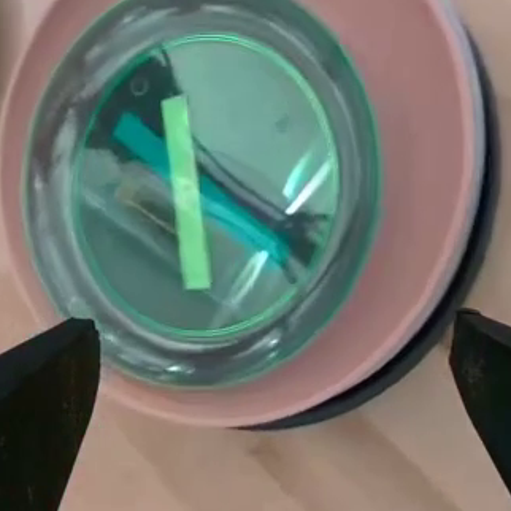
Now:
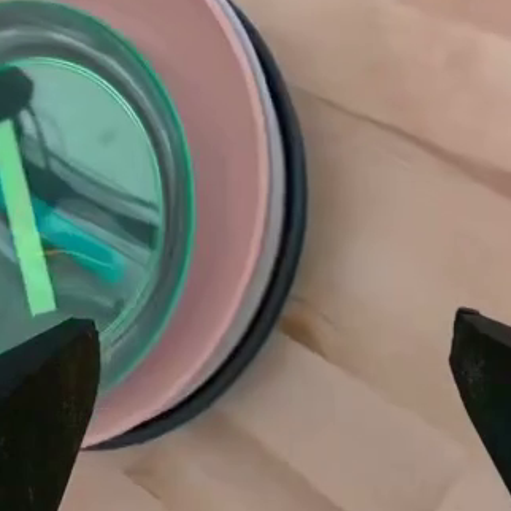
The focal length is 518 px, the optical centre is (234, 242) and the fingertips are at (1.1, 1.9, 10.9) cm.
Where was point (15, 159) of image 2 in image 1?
[185, 135]
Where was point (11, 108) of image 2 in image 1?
[188, 84]
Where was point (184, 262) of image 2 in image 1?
[359, 262]
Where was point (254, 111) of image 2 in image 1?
[464, 122]
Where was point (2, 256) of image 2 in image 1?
[162, 228]
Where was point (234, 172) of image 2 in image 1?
[428, 178]
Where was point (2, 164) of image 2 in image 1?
[172, 138]
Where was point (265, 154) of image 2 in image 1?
[468, 165]
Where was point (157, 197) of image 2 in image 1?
[332, 190]
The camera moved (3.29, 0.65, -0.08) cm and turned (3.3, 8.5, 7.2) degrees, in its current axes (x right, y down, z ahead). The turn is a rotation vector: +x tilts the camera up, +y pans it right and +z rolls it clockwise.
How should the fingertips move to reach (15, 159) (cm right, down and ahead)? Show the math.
Same point in image 1: (185, 135)
Lens distortion: small
Corrected for the turn = (185, 135) rotated by (-3.3, -8.5, -7.2) degrees = (95, 175)
Shift in x = 95 − 15 = 80 px
Pixels from centre = 95 − 234 = -139 px
Depth = (focal length × move right − pixels from centre × move ahead) ÷ shift = (518 × 3.29 − (-139) × (-0.08)) ÷ 80 = (1704.22 − 11.12) ÷ 80 = 1693.1 ÷ 80 = 21.2 cm
Right of the camera = (x − centre x) × depth ÷ focal length = (15 − 234) × 21.2 ÷ 518 = -9.0 cm
Down from the camera = (y − centre y) × depth ÷ focal length = (159 − 242) × 21.2 ÷ 518 = -3.4 cm
Offset = (right, down, depth) − fingertips = (-9.0, -3.4, 21.2) − (1.1, 1.9, 10.9) = (-10.1, -5.3, 10.3) cm
Between the fingers? no
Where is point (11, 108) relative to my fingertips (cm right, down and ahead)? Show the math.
Same point in image 1: (188, 84)
Lens distortion: small
Corrected for the turn = (188, 84) rotated by (-3.3, -8.5, -7.2) degrees = (92, 124)
Shift in x = 92 − 11 = 81 px
Pixels from centre = 92 − 234 = -142 px
Depth = (focal length × move right − pixels from centre × move ahead) ÷ shift = (518 × 3.29 − (-142) × (-0.08)) ÷ 81 = (1704.22 − 11.36) ÷ 81 = 1692.86 ÷ 81 = 20.9 cm
Right of the camera = (x − centre x) × depth ÷ focal length = (11 − 234) × 20.9 ÷ 518 = -9.0 cm
Down from the camera = (y − centre y) × depth ÷ focal length = (108 − 242) × 20.9 ÷ 518 = -5.4 cm
Offset = (right, down, depth) − fingertips = (-9.0, -5.4, 20.9) − (1.1, 1.9, 10.9) = (-10.1, -7.3, 10.0) cm
Between the fingers? no
